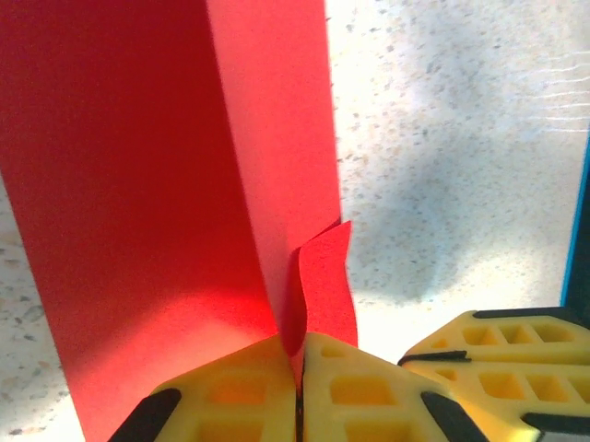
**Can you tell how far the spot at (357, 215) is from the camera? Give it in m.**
0.157 m

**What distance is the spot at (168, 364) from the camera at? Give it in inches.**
4.1 in

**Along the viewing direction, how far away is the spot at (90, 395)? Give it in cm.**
9.2 cm

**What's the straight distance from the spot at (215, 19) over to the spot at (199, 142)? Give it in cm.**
3.3 cm

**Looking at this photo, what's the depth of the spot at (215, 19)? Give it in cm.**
9.6 cm

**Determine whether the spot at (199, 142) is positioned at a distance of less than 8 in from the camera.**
yes

